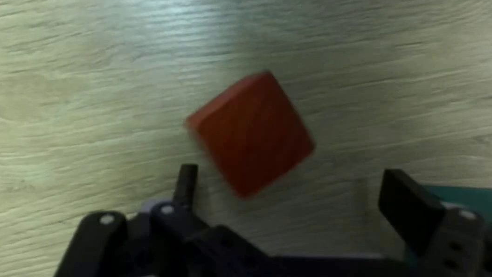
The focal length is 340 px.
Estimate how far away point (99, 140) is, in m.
0.176
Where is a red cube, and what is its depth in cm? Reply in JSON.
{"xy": [255, 137], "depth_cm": 15.2}
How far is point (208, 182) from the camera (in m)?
0.182
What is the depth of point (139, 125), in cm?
17.6
